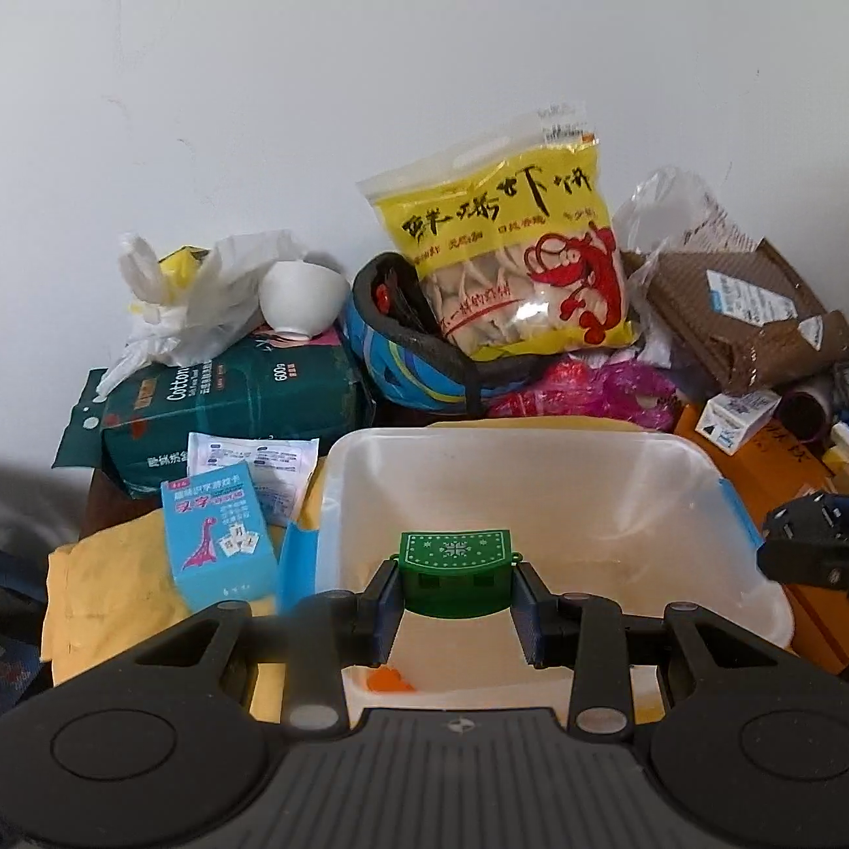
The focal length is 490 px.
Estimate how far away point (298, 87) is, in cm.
36.9
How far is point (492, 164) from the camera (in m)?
0.467
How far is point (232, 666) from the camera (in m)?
0.074
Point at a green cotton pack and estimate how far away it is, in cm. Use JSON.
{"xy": [227, 403], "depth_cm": 40.2}
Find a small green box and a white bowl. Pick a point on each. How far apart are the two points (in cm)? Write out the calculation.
Small green box: pixel (456, 570), depth ~ 13.3 cm
White bowl: pixel (300, 293), depth ~ 43.7 cm
Offset across the image ~ 24.7 cm
Depth offset = 43.7 - 13.3 = 30.4 cm
Distance = sqrt(offset across the image**2 + depth offset**2) = sqrt(24.7**2 + 30.4**2) = 39.2 cm
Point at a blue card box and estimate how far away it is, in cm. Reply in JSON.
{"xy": [217, 529], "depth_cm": 32.5}
